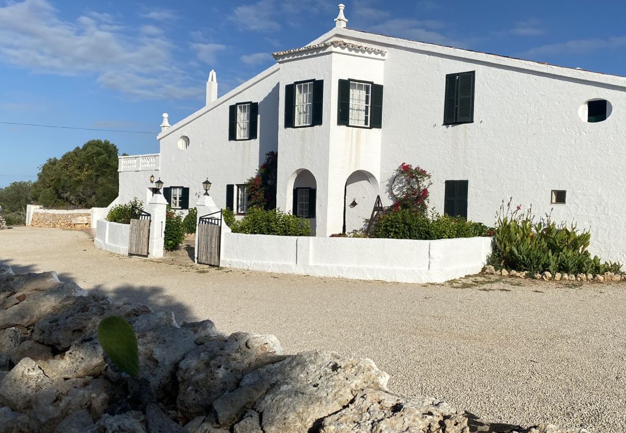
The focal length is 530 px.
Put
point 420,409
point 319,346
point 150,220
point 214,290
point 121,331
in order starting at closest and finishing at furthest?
point 420,409
point 121,331
point 319,346
point 214,290
point 150,220

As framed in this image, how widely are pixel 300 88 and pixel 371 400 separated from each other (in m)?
15.8

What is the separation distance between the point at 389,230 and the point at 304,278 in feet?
9.20

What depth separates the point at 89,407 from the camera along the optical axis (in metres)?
4.00

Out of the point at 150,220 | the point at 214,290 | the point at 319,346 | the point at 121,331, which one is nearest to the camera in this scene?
the point at 121,331

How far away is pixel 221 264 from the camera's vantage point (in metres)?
14.5

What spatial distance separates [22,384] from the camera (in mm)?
4287

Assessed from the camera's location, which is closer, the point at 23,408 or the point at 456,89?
the point at 23,408

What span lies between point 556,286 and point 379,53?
948 centimetres

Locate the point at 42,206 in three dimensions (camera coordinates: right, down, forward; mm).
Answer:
(-17191, -651, 34531)

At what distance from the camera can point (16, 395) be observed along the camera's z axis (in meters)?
4.23

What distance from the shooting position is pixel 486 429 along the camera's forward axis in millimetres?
2696

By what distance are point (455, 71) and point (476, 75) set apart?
0.71 metres

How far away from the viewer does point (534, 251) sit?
13.4m

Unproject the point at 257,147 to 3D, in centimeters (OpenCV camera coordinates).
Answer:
(-212, -267, 2070)

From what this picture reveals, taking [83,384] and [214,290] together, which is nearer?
[83,384]

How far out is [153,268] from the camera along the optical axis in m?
14.2

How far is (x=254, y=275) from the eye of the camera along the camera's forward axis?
43.0ft

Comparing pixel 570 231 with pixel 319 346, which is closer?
pixel 319 346

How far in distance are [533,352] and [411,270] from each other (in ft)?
19.2

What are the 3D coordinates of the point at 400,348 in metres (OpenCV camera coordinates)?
(1.09, 1.65, 6.62)

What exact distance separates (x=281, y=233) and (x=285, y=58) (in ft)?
21.6

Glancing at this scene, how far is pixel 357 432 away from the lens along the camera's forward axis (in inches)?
108
